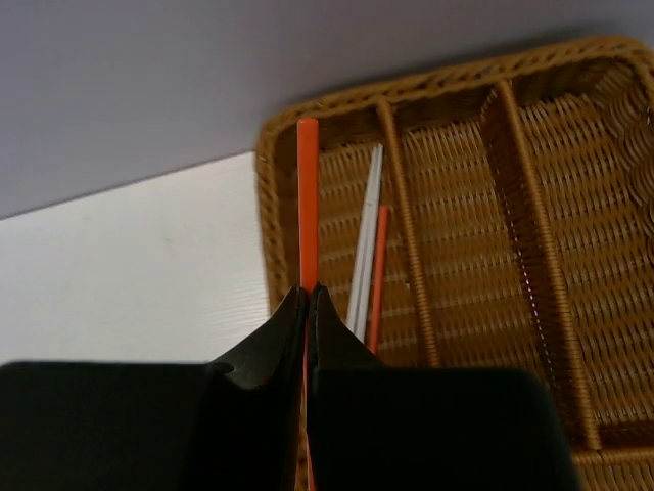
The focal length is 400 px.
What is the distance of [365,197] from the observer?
1.117ft

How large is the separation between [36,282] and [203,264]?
0.586 feet

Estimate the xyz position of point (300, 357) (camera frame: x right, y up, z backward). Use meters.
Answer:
(-0.006, -0.023, -0.087)

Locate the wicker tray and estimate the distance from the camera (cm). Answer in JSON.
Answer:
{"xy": [268, 204], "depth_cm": 30.3}

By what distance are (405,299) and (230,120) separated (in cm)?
20.7

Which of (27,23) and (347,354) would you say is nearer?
(347,354)

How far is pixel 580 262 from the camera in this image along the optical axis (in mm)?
307

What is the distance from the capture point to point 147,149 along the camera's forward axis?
1.145ft

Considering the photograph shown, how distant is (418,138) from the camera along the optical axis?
0.346 meters

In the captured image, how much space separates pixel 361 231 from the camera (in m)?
0.335

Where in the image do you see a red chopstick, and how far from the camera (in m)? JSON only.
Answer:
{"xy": [307, 204], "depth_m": 0.125}

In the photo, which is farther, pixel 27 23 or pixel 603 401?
pixel 603 401

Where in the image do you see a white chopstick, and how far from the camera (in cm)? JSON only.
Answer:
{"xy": [366, 247], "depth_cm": 33.3}

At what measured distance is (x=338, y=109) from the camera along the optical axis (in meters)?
0.310

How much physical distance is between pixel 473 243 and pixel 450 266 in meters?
0.026

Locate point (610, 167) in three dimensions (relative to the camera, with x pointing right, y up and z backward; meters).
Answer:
(0.225, 0.067, -0.315)

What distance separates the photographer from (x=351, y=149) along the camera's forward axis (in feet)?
1.158

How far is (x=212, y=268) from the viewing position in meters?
0.364

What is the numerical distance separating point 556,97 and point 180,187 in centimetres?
34.5

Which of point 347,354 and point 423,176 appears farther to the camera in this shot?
point 423,176
